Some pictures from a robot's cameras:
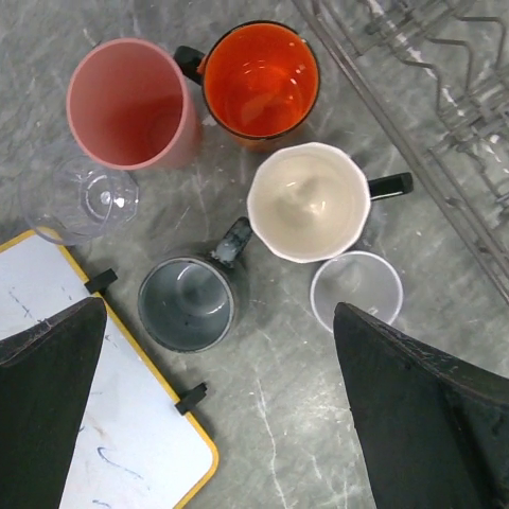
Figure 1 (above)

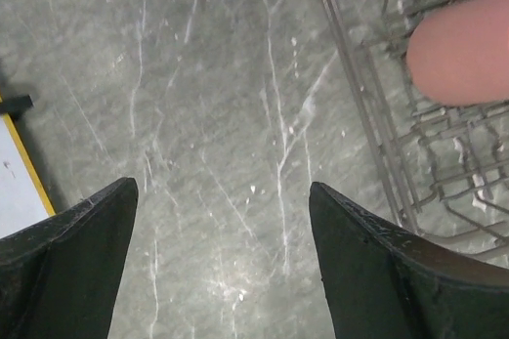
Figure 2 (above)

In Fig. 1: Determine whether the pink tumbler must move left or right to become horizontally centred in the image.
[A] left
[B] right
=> B
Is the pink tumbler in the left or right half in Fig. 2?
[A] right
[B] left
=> A
